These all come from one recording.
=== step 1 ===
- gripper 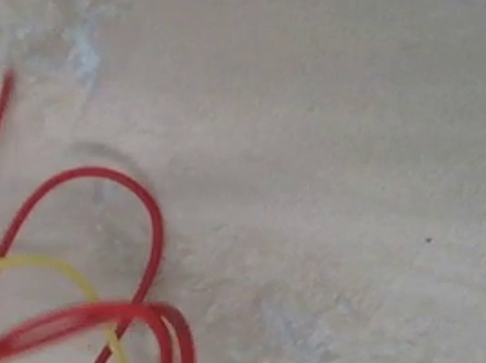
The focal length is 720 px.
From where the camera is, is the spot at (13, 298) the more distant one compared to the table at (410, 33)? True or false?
true
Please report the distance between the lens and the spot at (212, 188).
219 mm or so.
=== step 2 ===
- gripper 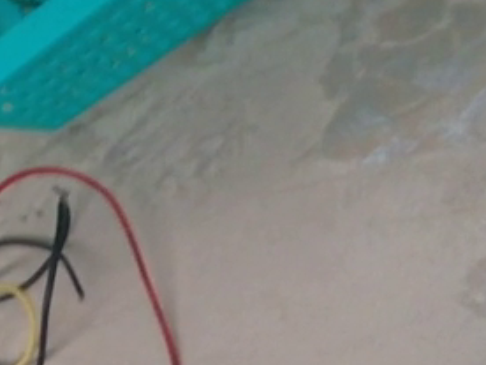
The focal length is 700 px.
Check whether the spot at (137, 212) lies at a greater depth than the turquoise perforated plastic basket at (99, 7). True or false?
true
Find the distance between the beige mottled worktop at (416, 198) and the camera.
The depth is 284 mm.
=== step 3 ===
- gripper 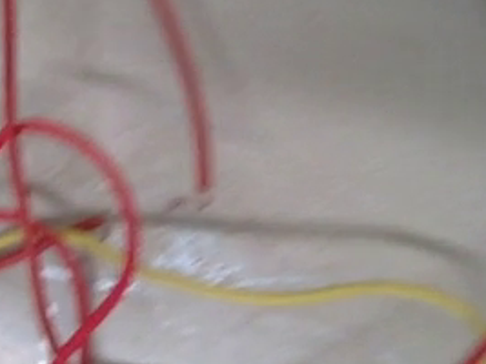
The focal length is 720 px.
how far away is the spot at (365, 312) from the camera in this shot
191 mm or so.
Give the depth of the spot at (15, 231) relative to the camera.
192 mm or so.
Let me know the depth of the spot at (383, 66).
Roughly 181 mm from the viewpoint.
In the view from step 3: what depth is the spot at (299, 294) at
About 191 mm from the camera.
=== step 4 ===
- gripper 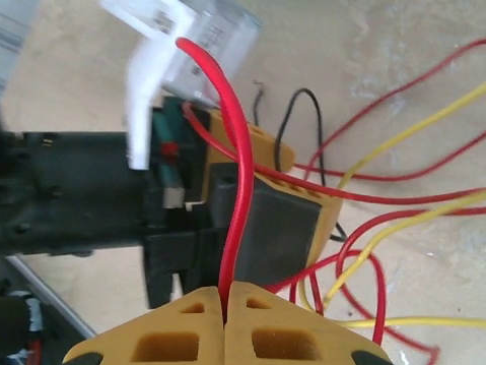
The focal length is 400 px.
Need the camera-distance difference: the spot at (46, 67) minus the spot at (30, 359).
Roughly 92 mm.
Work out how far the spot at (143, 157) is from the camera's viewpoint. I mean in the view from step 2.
It's about 332 mm away.
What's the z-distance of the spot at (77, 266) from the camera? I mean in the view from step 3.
192 mm or so.
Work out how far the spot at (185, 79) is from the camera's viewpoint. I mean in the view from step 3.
The camera is 184 mm from the spot at (185, 79).
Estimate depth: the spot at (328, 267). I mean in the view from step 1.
Looks like 209 mm.
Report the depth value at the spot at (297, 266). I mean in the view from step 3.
Approximately 190 mm.
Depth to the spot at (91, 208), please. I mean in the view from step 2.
335 mm.
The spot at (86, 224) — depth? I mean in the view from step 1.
That's 232 mm.
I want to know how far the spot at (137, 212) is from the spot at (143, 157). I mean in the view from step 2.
Estimated: 27 mm.
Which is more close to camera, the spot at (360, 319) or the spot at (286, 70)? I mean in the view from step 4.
I'd say the spot at (360, 319).
